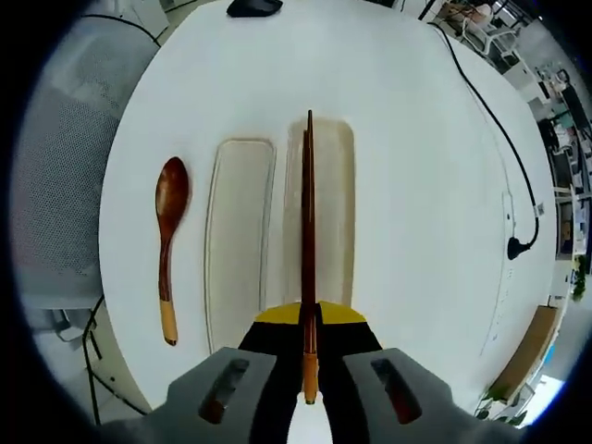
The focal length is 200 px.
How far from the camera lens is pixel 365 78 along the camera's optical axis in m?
0.18

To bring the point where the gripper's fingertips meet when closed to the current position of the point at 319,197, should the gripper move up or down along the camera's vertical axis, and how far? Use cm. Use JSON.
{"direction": "up", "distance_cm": 7.1}

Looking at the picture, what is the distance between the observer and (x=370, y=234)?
6.50 inches

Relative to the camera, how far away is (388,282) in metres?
0.16

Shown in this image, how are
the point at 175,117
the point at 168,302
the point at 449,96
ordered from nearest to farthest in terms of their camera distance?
the point at 168,302 < the point at 175,117 < the point at 449,96

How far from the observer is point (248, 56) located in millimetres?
175

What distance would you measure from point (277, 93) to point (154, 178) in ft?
0.50

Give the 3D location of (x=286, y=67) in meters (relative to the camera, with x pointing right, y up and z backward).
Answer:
(-0.022, 0.172, -0.176)

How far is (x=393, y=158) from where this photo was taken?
17.4 centimetres

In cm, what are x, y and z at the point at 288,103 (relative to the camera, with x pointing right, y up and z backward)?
(-1.7, 11.3, -17.1)

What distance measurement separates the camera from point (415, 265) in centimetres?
16.6

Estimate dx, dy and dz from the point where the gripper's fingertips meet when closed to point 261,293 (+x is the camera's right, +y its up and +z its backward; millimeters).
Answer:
(-48, -9, -25)

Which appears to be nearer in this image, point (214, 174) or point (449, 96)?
point (214, 174)

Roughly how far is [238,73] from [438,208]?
0.27 m

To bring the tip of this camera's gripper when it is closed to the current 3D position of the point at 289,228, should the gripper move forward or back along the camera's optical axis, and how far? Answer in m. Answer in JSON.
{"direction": "forward", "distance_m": 0.029}

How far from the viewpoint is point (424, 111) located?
7.28 inches

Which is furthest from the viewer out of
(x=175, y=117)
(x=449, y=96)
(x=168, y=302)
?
(x=449, y=96)

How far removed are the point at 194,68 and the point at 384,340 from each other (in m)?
0.39

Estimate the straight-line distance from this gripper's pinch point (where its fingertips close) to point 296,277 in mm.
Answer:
31

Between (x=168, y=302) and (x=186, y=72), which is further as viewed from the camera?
(x=186, y=72)

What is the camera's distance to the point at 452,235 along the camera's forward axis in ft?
0.57

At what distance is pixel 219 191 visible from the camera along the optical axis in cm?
15.8

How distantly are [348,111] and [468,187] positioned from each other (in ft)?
0.58

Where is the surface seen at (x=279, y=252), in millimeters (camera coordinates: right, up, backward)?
(-21, -29, -157)

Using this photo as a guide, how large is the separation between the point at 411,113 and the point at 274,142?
163mm

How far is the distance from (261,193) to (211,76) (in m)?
0.17

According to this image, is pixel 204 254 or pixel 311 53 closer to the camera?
pixel 204 254
